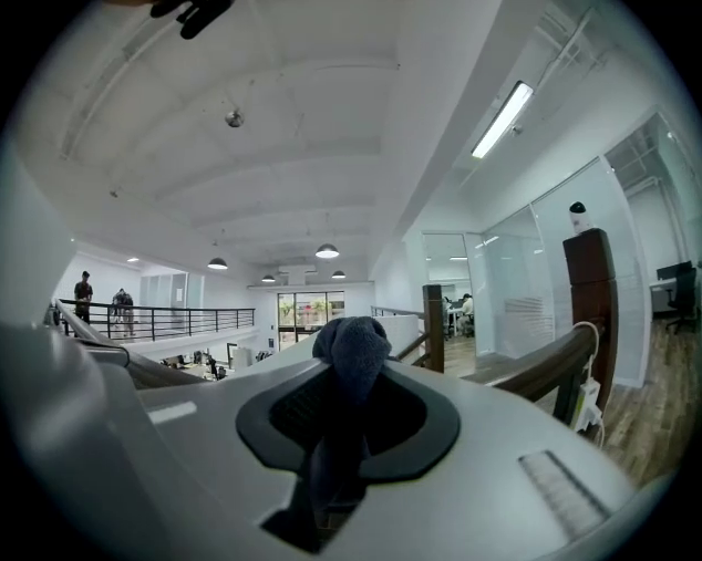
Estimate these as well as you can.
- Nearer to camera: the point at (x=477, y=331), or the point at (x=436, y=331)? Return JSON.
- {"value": "point at (x=436, y=331)"}
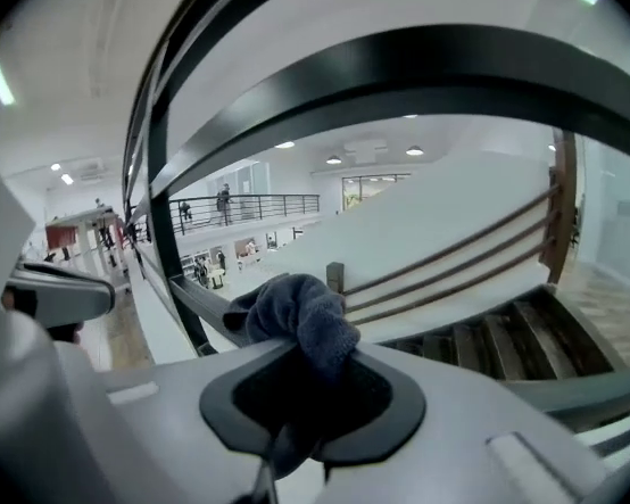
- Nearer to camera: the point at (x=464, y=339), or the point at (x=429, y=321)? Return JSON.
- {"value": "point at (x=464, y=339)"}
